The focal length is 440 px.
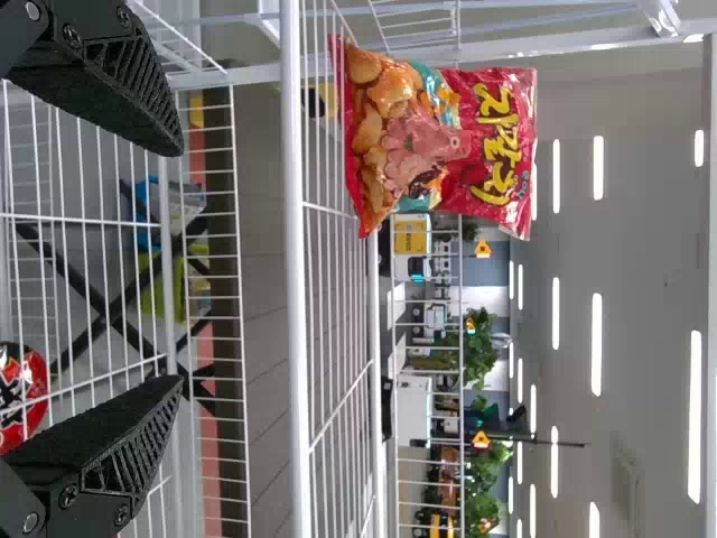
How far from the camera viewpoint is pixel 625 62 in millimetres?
1306
